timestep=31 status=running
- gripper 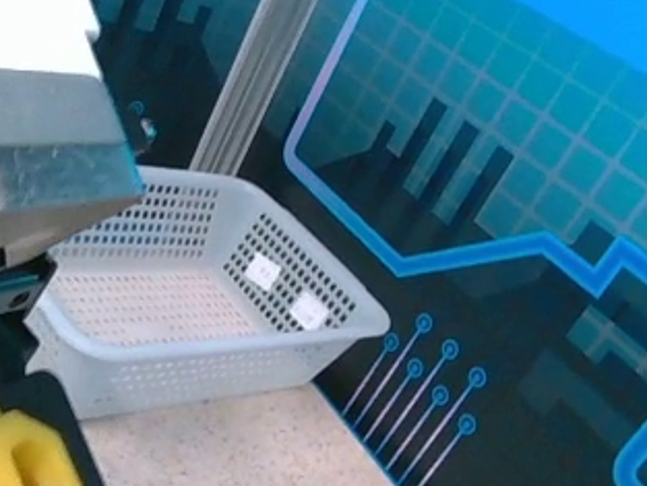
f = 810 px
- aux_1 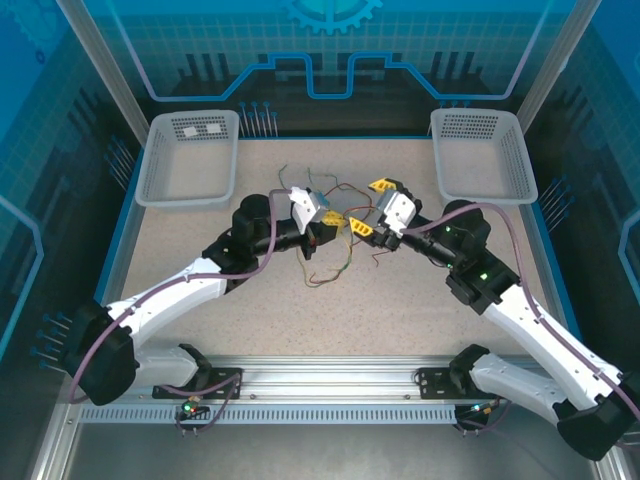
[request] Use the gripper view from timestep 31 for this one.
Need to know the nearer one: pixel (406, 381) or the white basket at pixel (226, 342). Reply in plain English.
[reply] Looks like the white basket at pixel (226, 342).
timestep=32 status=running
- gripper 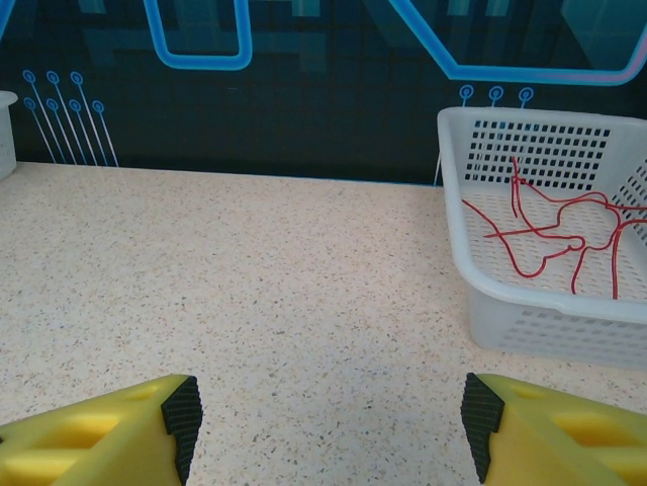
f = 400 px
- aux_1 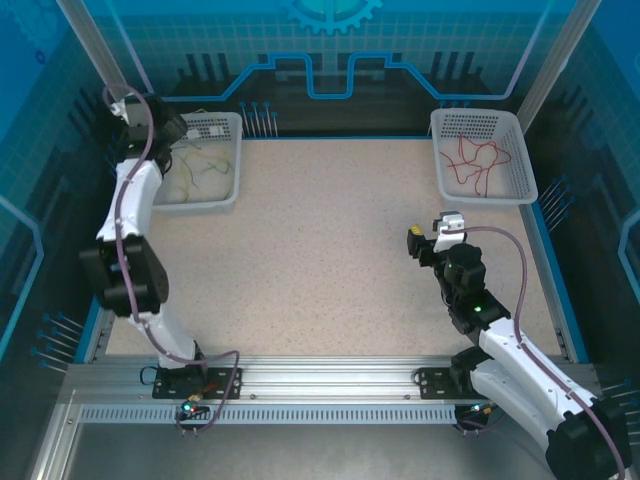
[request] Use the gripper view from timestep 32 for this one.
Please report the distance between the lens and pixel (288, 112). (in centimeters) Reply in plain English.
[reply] Looks like 55.0 cm.
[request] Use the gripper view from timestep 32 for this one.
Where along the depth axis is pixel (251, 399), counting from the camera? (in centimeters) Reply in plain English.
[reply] That's 30.6 cm.
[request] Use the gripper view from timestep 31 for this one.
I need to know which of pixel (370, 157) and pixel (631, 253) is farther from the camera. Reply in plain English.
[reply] It would be pixel (370, 157).
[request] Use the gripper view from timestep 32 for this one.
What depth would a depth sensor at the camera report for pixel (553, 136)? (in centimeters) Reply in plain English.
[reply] 49.9 cm from the camera.
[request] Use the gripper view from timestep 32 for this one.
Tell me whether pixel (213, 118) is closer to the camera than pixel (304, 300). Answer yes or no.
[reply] no
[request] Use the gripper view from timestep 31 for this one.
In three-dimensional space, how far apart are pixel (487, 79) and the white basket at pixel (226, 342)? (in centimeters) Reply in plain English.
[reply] Looks like 32.9 cm.
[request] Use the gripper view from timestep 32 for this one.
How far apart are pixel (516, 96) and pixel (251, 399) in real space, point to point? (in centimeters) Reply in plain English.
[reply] 47.1 cm or so.
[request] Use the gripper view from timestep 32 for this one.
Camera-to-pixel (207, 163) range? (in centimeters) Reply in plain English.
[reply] Estimated at 61.4 cm.
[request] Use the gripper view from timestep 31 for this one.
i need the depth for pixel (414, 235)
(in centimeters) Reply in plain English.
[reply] Its depth is about 76.7 cm.
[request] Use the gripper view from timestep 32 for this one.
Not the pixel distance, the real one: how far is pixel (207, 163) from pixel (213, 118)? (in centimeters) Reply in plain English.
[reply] It comes to 7.4 cm.
